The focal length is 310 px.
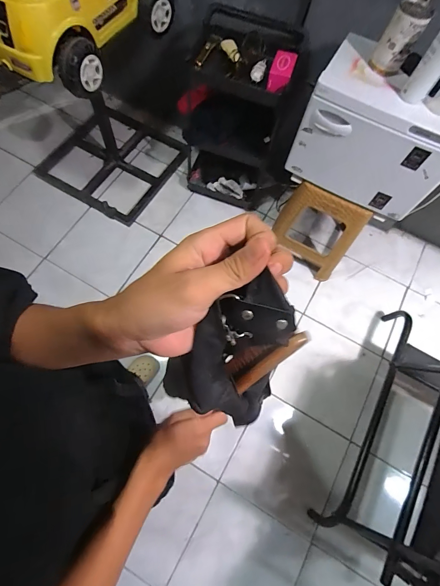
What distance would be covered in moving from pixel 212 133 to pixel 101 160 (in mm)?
723

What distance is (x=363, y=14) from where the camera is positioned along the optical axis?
105.4 centimetres

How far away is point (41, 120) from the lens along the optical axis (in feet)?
5.39

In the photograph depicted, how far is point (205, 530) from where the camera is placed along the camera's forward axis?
3.752ft

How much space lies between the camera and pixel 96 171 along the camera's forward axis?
1.63 m

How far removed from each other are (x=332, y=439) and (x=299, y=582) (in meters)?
0.53

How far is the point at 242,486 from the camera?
1.19 m

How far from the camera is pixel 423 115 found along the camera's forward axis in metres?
0.84

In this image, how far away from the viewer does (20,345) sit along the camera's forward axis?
285 millimetres

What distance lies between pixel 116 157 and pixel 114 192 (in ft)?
0.67

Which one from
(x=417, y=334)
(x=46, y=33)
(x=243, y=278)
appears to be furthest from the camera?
(x=417, y=334)

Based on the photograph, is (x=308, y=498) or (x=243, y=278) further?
(x=308, y=498)

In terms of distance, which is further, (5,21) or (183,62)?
(183,62)

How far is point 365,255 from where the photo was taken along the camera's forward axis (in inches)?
62.41

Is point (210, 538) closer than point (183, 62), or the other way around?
point (210, 538)

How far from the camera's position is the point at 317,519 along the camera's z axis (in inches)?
42.58

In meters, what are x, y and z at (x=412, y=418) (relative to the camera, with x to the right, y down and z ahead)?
(0.805, 0.527, 1.310)

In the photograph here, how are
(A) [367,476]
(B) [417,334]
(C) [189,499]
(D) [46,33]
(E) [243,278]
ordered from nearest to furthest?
(E) [243,278]
(D) [46,33]
(C) [189,499]
(A) [367,476]
(B) [417,334]

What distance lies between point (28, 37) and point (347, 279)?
4.938ft

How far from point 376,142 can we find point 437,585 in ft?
3.57

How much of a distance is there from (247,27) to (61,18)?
62.4cm

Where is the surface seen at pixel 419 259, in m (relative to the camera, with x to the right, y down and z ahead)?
(1.020, -0.171, 1.611)

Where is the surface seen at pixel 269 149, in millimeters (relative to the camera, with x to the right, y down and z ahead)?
(195, -579, 1251)
